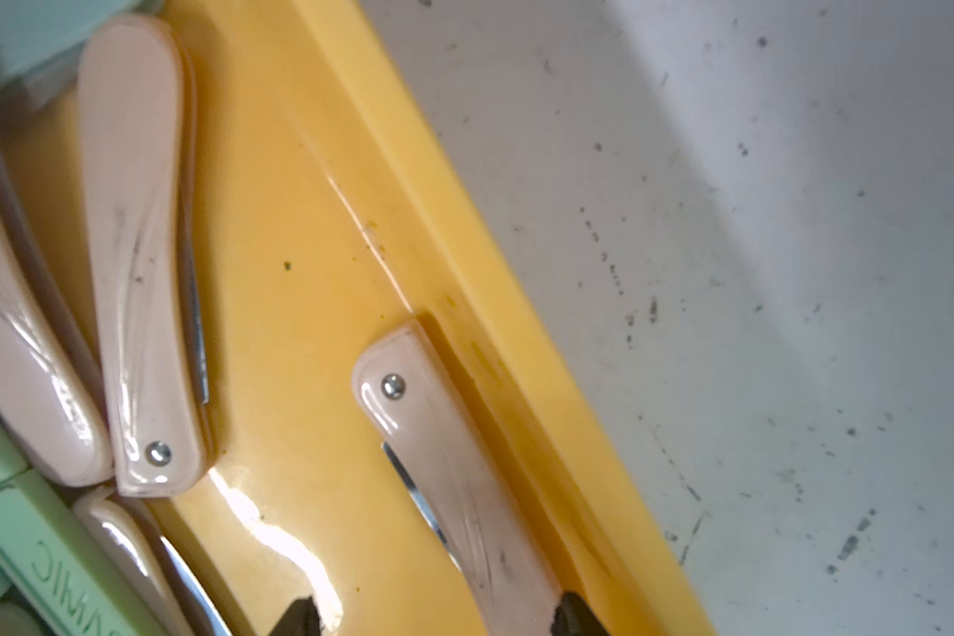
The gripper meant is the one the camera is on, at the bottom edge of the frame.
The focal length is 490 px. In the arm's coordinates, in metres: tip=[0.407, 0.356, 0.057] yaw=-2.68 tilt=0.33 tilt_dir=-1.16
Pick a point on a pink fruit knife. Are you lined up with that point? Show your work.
Pink fruit knife: pixel (454, 496)
Spot straight below the gripper: (429, 540)
Error right in the picture ≈ 0.006 m
Error up in the picture ≈ 0.016 m
Picture right, in the arm's axes = (cos(yaw), sin(yaw)) = (cos(-2.68), sin(-2.68)) = (-0.895, -0.445)
Picture up, in the arm's axes = (-sin(yaw), cos(yaw)) = (0.445, -0.895)
Move = error right · picture right + error up · picture up = 0.006 · (-0.895, -0.445) + 0.016 · (0.445, -0.895) = (0.002, -0.017) m
Target = tip + move = (0.407, 0.356) + (0.002, -0.017) = (0.409, 0.339) m
Length of the move = √(0.002² + (-0.017)²) = 0.017 m
Lined up (within 0.02 m)? 0.017 < 0.02, so yes
